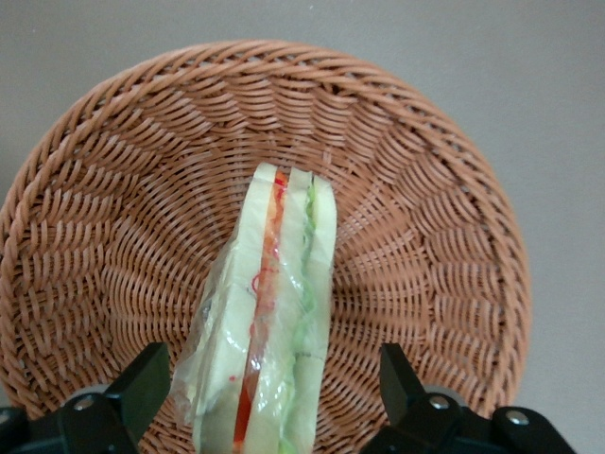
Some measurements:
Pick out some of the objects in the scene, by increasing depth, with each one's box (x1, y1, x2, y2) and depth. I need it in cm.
1. wrapped sandwich: [172, 164, 337, 454], 13.3 cm
2. brown wicker basket: [0, 41, 530, 453], 23.6 cm

